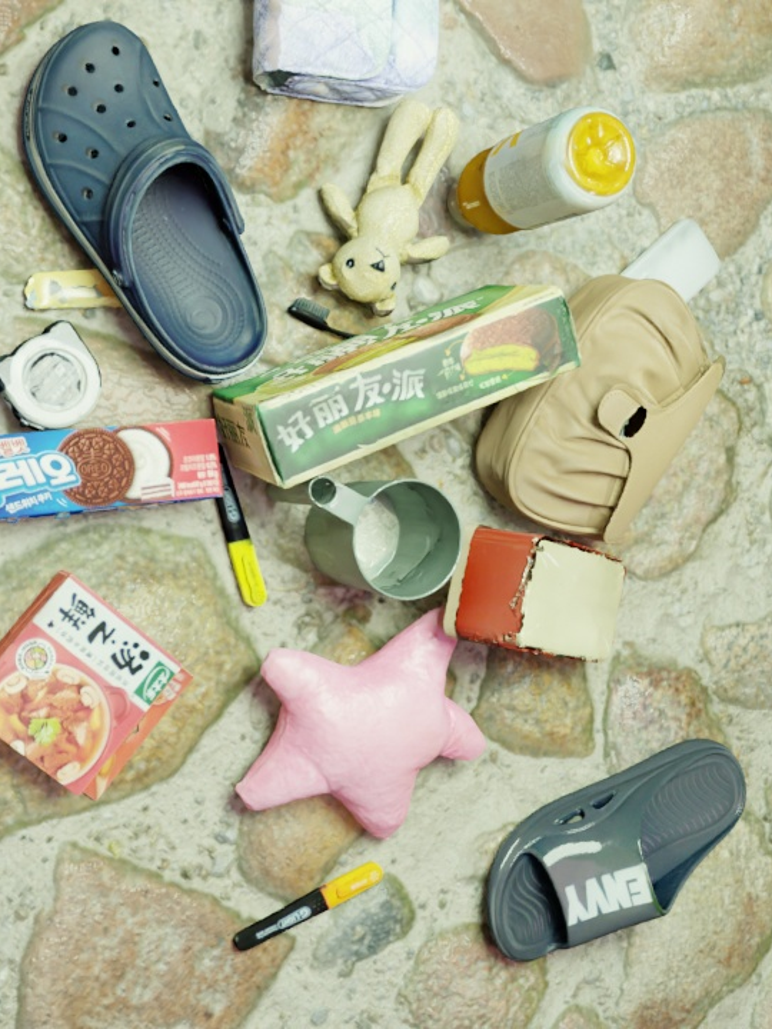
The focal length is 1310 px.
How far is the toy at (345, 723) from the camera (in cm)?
96.1
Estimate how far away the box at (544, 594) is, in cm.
97.0
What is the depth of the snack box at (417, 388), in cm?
92.4
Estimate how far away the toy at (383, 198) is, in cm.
95.6
